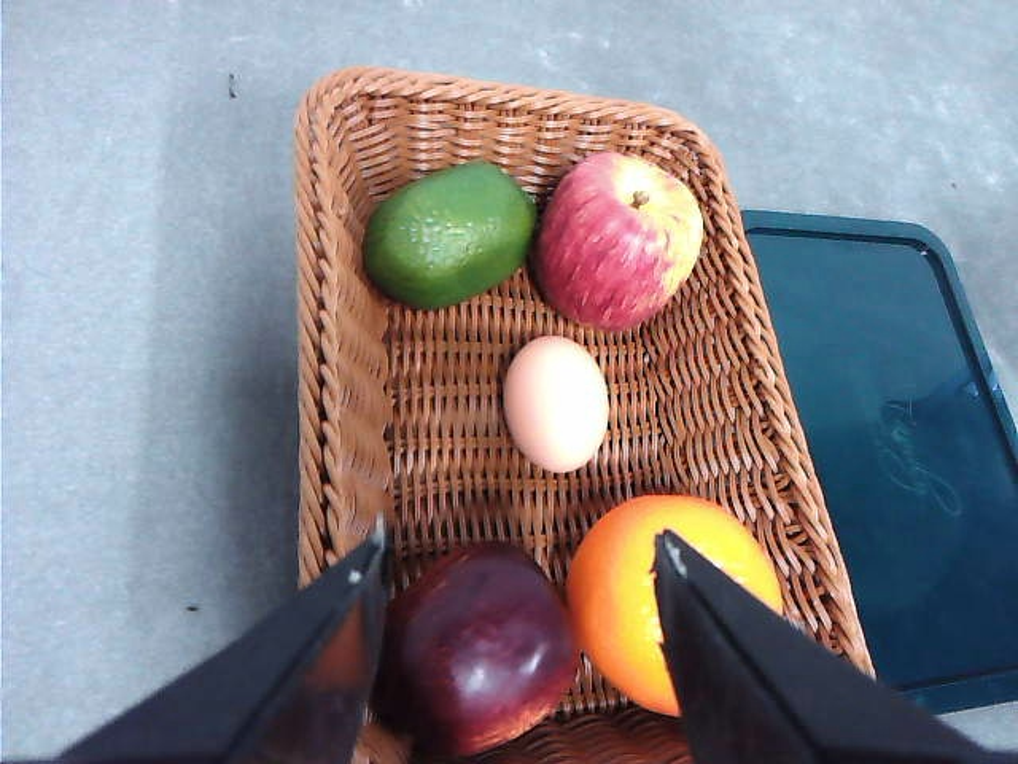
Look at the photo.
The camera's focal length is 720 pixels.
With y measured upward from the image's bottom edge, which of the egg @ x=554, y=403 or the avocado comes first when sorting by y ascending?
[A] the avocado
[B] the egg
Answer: B
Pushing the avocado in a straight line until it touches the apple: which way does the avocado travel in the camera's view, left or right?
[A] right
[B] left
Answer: A
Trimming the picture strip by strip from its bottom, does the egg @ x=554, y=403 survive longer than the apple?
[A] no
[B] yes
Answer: A
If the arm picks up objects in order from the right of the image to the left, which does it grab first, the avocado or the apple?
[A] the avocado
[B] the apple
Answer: B
